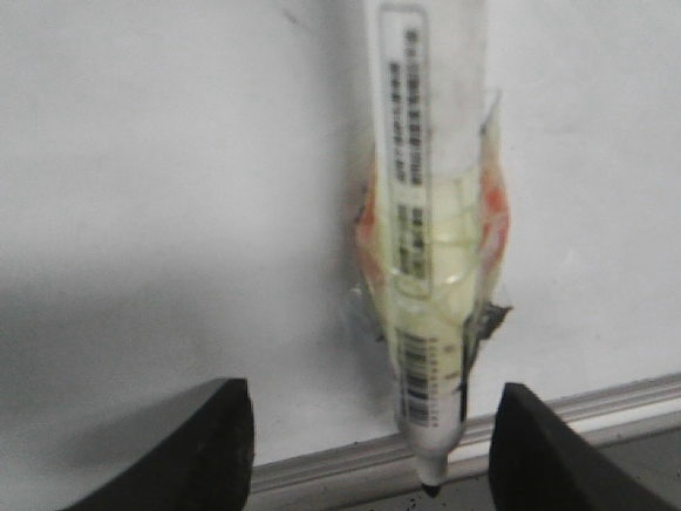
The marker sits 3.3 inches from the camera.
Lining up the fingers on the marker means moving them 0.3 inches right and 1.8 inches up.
